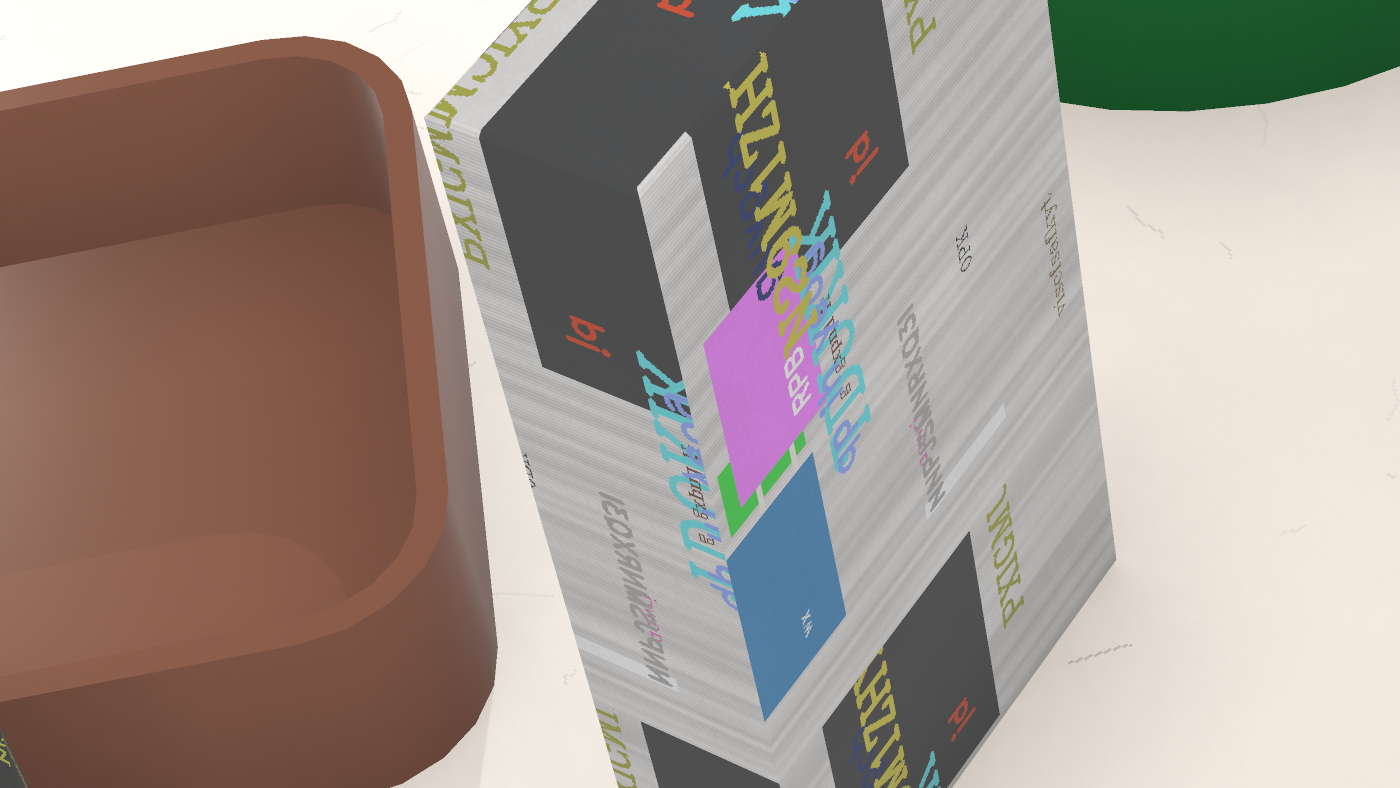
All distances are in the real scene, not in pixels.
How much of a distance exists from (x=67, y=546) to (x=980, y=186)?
0.203 meters

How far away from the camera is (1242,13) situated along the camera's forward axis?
27.38 inches

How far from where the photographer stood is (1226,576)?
64.2cm

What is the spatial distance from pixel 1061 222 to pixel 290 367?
0.175 m

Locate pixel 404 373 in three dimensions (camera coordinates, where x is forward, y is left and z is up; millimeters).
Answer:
(697, 52, 4)

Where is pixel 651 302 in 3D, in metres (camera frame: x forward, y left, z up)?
(0.494, 0.006, 0.012)

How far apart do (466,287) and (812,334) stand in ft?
0.635

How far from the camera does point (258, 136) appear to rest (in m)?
0.715

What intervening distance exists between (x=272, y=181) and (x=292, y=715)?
137mm

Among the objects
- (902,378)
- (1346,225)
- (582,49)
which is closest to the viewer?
(582,49)

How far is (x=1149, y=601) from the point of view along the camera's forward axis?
0.641 metres

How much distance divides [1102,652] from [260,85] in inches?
7.40

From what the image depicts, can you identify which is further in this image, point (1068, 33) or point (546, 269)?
point (1068, 33)

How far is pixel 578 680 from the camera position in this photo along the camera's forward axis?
2.127 ft

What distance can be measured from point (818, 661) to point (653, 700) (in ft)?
0.084

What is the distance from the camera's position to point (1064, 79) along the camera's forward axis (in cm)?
71.6

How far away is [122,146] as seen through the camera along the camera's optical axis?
71.3 cm

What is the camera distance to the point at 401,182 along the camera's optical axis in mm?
675

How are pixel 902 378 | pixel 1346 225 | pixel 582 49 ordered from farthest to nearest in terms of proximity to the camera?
pixel 1346 225
pixel 902 378
pixel 582 49

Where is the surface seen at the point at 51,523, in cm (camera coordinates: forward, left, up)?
(68.6, 11.3, -2.3)

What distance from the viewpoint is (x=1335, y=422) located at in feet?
2.165

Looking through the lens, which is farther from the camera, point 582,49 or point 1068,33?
point 1068,33

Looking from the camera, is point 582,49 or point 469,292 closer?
point 582,49
